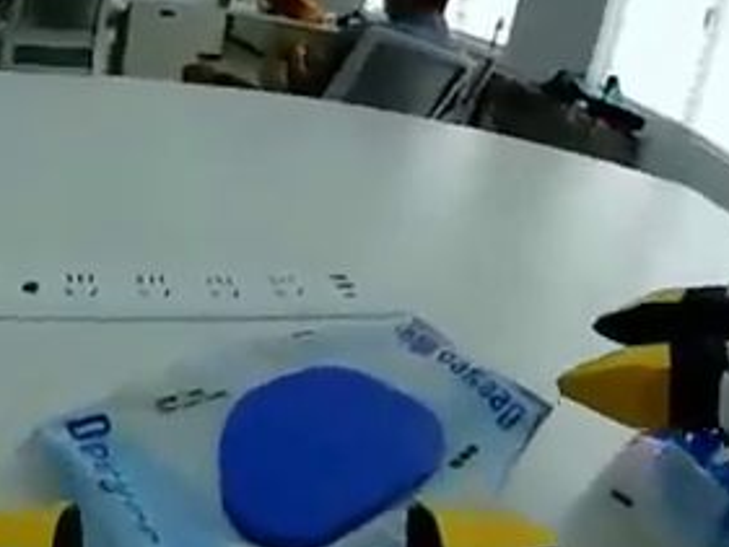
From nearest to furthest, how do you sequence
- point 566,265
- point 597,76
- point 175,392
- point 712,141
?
point 175,392
point 566,265
point 712,141
point 597,76

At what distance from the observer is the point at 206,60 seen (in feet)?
9.476

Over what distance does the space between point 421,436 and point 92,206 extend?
29.0cm

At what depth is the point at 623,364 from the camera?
183mm

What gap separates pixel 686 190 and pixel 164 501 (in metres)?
1.755

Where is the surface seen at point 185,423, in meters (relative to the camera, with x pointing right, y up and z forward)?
(-0.070, -0.061, 0.207)

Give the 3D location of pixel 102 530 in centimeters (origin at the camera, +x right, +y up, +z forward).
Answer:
(-8.3, -8.7, 15.4)

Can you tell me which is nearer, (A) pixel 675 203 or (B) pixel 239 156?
(B) pixel 239 156

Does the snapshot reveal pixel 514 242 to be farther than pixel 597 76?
No

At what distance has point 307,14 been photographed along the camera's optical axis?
3.007 meters

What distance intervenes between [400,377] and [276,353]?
6.6cm

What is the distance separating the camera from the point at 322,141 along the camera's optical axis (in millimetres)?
693

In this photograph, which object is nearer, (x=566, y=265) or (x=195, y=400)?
(x=195, y=400)

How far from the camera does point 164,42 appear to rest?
8.856 feet

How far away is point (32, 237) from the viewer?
0.313 meters

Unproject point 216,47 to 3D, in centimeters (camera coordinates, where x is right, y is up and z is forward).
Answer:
(-81.3, 129.7, 288.1)

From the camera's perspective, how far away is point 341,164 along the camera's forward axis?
0.625m

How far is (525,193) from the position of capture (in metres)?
0.758

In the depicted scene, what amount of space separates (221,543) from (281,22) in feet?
10.361

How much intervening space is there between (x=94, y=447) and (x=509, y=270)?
0.393 metres

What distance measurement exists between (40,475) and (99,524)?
0.139 ft

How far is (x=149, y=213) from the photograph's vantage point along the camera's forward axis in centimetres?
38.6

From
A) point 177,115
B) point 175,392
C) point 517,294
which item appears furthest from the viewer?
point 177,115
